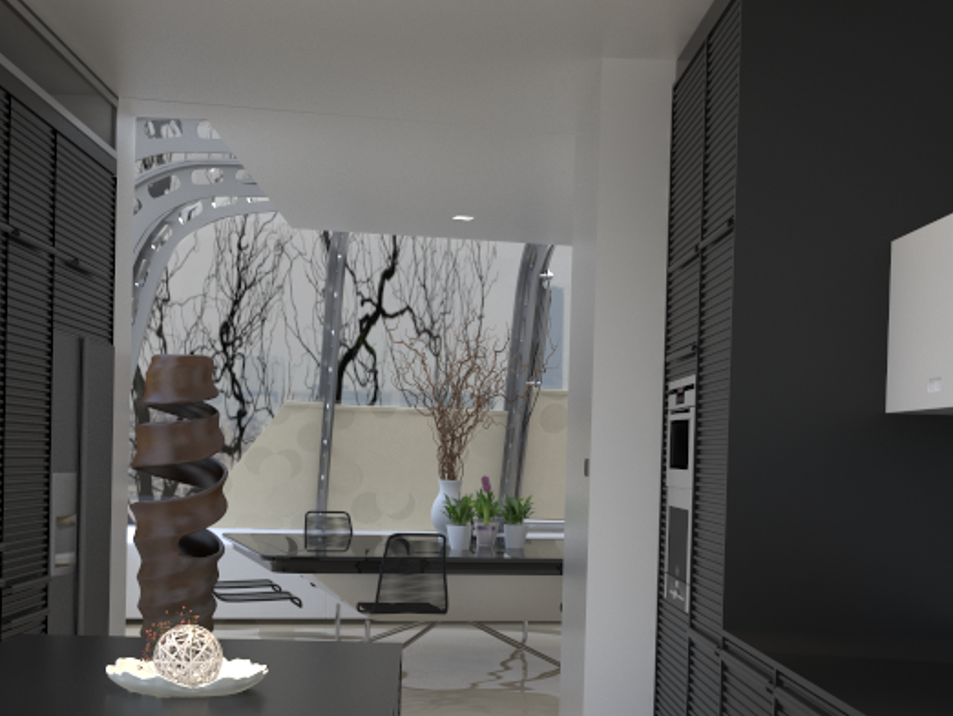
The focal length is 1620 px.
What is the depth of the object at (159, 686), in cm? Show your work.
Edge pixels: (106, 673), (266, 675)
Real size ≈ 33.4 cm
Apparent size = √((266 - 106)² + (675 - 673)²) = 160 px
Distance = focal length · real size / apparent size = 1620 · 33.4 / 160 = 338.2 cm
